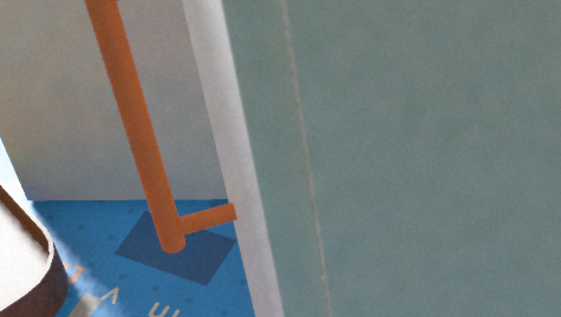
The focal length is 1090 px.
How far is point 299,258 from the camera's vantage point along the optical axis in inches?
12.80

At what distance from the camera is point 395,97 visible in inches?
11.18

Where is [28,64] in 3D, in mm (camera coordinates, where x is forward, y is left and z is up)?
(670, 155, 58)

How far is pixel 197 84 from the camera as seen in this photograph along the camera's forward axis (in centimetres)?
66.9

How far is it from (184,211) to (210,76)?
0.376m

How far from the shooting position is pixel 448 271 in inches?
13.51

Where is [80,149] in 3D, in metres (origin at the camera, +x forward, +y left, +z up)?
(0.722, 0.132, 0.006)

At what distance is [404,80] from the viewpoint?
0.281 meters

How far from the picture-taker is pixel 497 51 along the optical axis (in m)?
0.282

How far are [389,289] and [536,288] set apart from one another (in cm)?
5.5

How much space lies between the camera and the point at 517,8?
274 mm

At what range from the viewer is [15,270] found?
0.724 metres

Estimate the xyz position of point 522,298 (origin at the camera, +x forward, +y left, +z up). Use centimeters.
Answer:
(36.5, -8.1, -4.7)

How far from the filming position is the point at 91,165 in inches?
28.87
